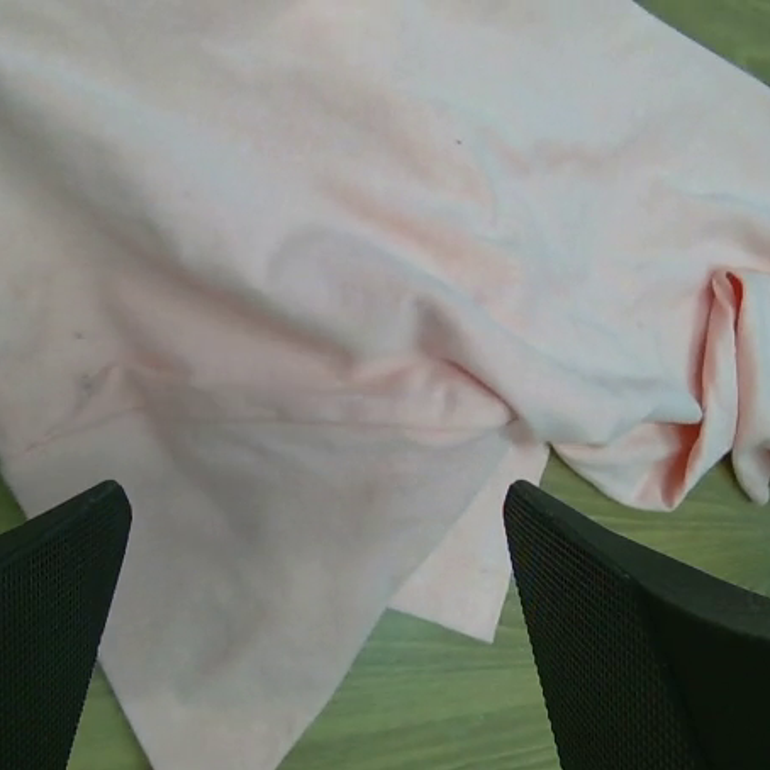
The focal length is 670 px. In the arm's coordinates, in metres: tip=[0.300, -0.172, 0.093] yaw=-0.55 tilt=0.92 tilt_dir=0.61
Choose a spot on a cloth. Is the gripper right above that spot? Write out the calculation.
Cloth: pixel (304, 306)
Where the gripper would land: (206, 460)
Error right in the picture: about 0.035 m
Error up in the picture: about 0.052 m
Picture right, in the arm's axes = (cos(yaw), sin(yaw)) = (cos(-0.55), sin(-0.55)) = (0.853, -0.523)
Picture up, in the arm's axes = (-sin(yaw), cos(yaw)) = (0.523, 0.853)
Move = error right * picture right + error up * picture up = 0.035 * (0.853, -0.523) + 0.052 * (0.523, 0.853) = (0.057, 0.026) m
New position = tip + move = (0.300, -0.172) + (0.057, 0.026) = (0.357, -0.146) m
Distance to move = sqrt(0.057^2 + 0.026^2) = 0.063 m
Lined up (within 0.02 m)? 0.063 >= 0.02, so no
